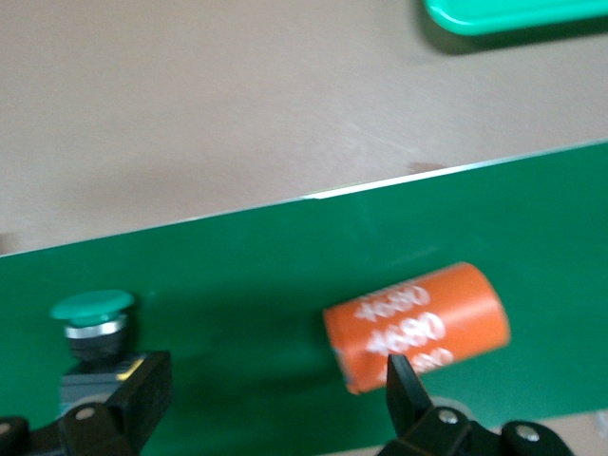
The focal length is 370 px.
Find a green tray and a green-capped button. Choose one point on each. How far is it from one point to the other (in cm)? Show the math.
Green tray: pixel (233, 289), depth ~ 21.4 cm
Green-capped button: pixel (96, 308), depth ~ 20.6 cm
Gap across the image ~ 7.7 cm
Depth gap = 21.4 - 20.6 = 0.8 cm
Straight-line distance = sqrt(gap across the image**2 + depth gap**2) = sqrt(7.7**2 + 0.8**2) = 7.7 cm
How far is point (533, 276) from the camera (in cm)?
20.5
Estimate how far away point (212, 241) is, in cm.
21.4
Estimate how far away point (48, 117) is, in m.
0.290
